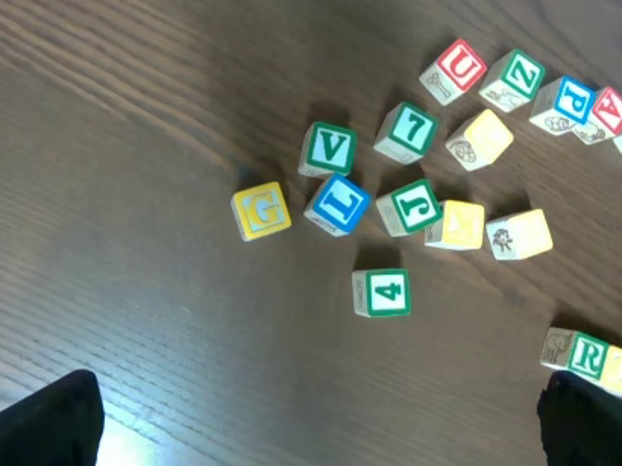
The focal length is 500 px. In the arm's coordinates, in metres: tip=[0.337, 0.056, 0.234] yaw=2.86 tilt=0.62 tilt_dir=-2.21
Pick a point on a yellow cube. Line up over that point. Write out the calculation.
Yellow cube: pixel (619, 371)
Going straight down, the gripper lands at: (227, 316)
Error right in the image ≈ 0.281 m
Error up in the image ≈ -0.040 m
Image right, in the arm's axes = (cos(yaw), sin(yaw)) = (cos(2.86), sin(2.86)) = (-0.961, 0.278)
Image up, in the arm's axes = (-sin(yaw), cos(yaw)) = (-0.278, -0.961)
Move = error right × image right + error up × image up = 0.281 × (-0.961, 0.278) + (-0.040) × (-0.278, -0.961) = (-0.259, 0.117) m
Goal = tip + move = (0.337, 0.056) + (-0.259, 0.117) = (0.078, 0.173) m
Length of the move = √((-0.259)² + 0.117²) = 0.284 m
Already lined up (within 0.02 m)? 0.284 ≥ 0.02, so no
